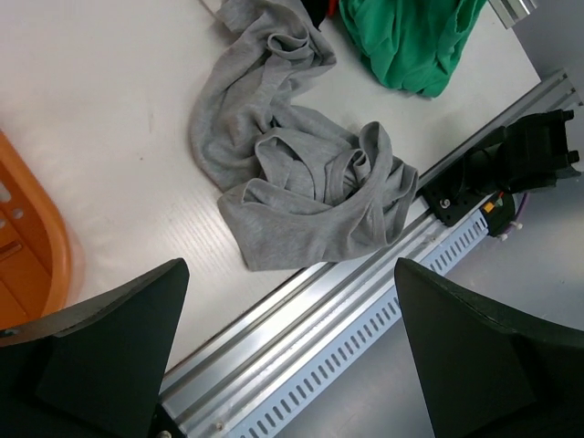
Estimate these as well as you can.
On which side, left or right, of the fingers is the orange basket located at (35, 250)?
Left, no doubt.
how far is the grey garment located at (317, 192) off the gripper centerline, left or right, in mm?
From here, 28 mm to the right.
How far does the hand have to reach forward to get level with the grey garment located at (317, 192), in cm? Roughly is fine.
About 21 cm.
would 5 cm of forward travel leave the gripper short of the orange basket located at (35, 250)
yes
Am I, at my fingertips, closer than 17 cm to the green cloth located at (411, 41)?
no
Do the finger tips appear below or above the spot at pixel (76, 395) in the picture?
In the picture, the finger tips are above the spot at pixel (76, 395).
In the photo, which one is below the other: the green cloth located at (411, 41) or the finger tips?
The finger tips appear below the green cloth located at (411, 41) in the photo.
